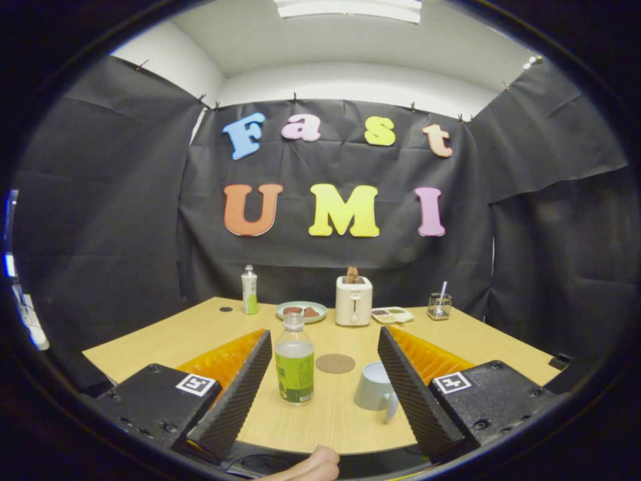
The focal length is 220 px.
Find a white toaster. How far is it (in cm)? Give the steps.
Location: (354, 294)
Endpoints: (336, 301), (371, 301)
Size in the image = 371 - 336 = 35 px
True size ≈ 12.1 cm
Distance from the camera = focal length * true size / size in the image = 220 * 12.1 / 35 = 76.1 cm
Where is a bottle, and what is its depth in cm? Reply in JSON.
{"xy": [295, 348], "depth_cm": 27.5}
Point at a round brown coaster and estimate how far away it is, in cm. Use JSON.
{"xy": [334, 363], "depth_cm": 44.7}
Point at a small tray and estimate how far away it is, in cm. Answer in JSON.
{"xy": [387, 314], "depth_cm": 77.9}
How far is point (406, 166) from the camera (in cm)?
106.5
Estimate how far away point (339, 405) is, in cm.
27.8
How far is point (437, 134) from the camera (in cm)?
106.4
